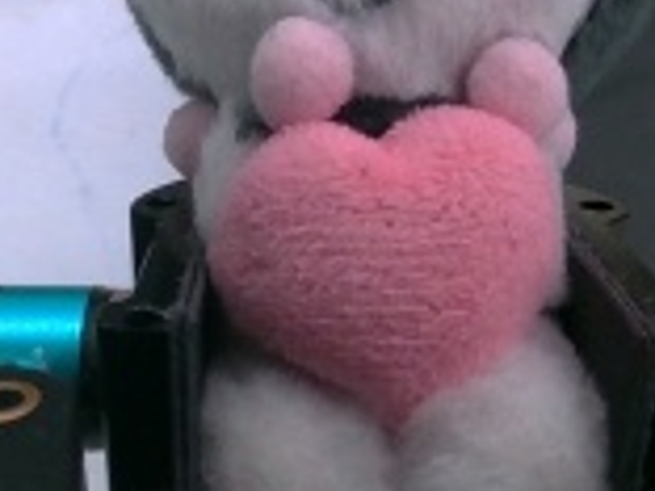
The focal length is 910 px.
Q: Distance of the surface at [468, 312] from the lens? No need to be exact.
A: 8 centimeters or so.
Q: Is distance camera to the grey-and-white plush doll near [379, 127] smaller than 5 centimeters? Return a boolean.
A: False
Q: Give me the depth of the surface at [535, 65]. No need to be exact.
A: Around 9 centimeters.
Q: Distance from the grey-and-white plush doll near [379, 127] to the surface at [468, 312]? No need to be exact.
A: Around 2 centimeters, point to point.
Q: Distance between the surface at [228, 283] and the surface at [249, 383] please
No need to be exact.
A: Roughly 1 centimeter in a straight line.
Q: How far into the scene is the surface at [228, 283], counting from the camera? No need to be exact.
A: Roughly 8 centimeters.
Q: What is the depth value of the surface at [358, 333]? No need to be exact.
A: Depth: 8 centimeters.
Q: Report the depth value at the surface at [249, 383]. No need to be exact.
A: The surface at [249, 383] sits about 8 centimeters away.
